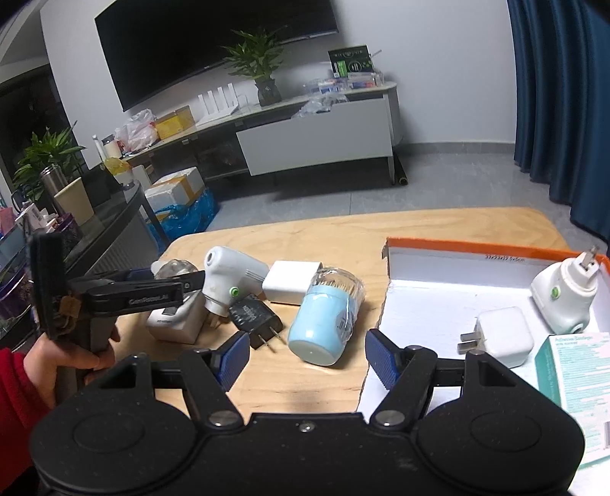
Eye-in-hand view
The picture puts the surface at x=536, y=358 at a depth of 157 mm.
The z-distance from the camera to the surface at x=212, y=363 is 92 mm.
Of the orange-edged box located at x=419, y=305 and the blue toothpick jar located at x=324, y=316, the one in front from the camera's view is the blue toothpick jar.
Of the pair the surface at x=150, y=191 and the surface at x=119, y=197, the one farther out is the surface at x=150, y=191.
The surface at x=410, y=150 has a depth from the camera of 1444 mm.
In this photo, of the surface at x=189, y=126 and the surface at x=281, y=53, the more distant one is the surface at x=189, y=126.
